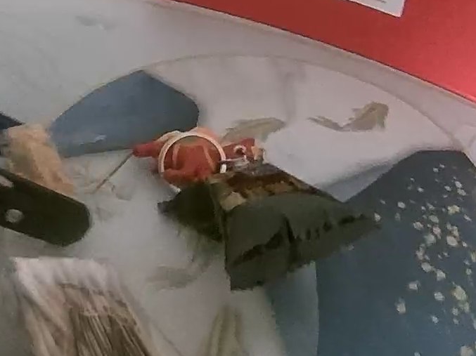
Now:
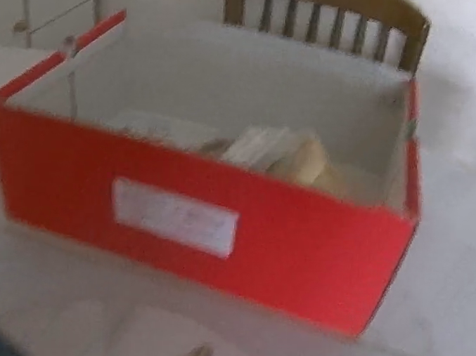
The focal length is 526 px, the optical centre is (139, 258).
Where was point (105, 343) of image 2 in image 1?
[276, 90]
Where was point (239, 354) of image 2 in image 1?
[414, 115]
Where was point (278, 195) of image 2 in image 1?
out of view
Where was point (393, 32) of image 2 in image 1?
out of view
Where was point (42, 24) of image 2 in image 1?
out of view
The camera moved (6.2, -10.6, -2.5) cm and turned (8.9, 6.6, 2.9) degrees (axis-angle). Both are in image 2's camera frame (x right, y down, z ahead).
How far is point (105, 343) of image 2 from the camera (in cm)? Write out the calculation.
In image 1: (276, 90)
Lens distortion: too large to triangulate
Depth by eye ≈ 32.2 cm
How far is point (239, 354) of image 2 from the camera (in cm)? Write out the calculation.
In image 1: (414, 115)
Lens distortion: too large to triangulate
Depth by eye ≈ 31.6 cm
